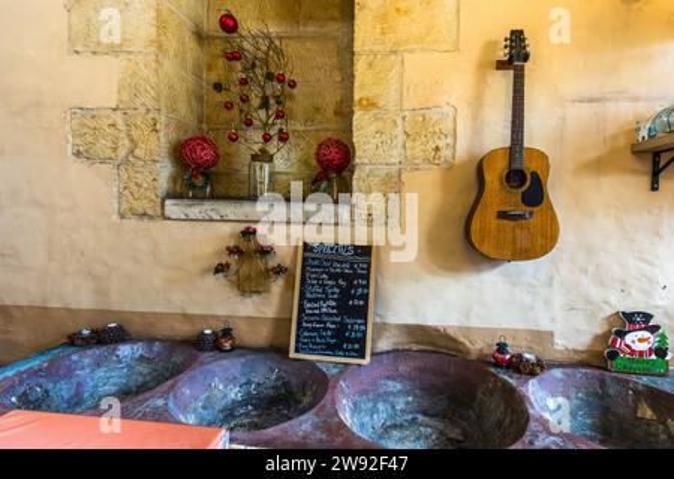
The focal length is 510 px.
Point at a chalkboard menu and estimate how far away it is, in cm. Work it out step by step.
Position in the image: (333, 303)
Edge pixels: (330, 361), (337, 246)
Span in pixels = sqrt((337 - 330)**2 + (361 - 246)**2) = 115 px
Physical span ~ 52.6 cm
Depth = focal length * physical span / span in pixels = 510 * 52.6 / 115 = 233.3 cm
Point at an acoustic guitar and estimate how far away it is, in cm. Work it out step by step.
Position in the image: (514, 183)
Edge pixels: (511, 258), (517, 30)
Span in pixels = sqrt((517 - 511)**2 + (258 - 30)**2) = 228 px
Physical span ~ 95.6 cm
Depth = focal length * physical span / span in pixels = 510 * 95.6 / 228 = 213.8 cm
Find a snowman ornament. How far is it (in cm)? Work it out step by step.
Position in the image: (638, 346)
Edge pixels: (619, 313), (664, 373)
Span in pixels = sqrt((664 - 619)**2 + (373 - 313)**2) = 75 px
Physical span ~ 32.1 cm
Depth = focal length * physical span / span in pixels = 510 * 32.1 / 75 = 218.3 cm
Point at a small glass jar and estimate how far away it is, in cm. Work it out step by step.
Position in the image: (261, 174)
Edge pixels: (256, 198), (264, 151)
Span in pixels = sqrt((264 - 256)**2 + (198 - 151)**2) = 48 px
Physical span ~ 23.8 cm
Depth = focal length * physical span / span in pixels = 510 * 23.8 / 48 = 252.9 cm
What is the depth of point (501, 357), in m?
2.21
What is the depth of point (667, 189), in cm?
218.2
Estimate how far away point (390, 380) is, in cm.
229.0
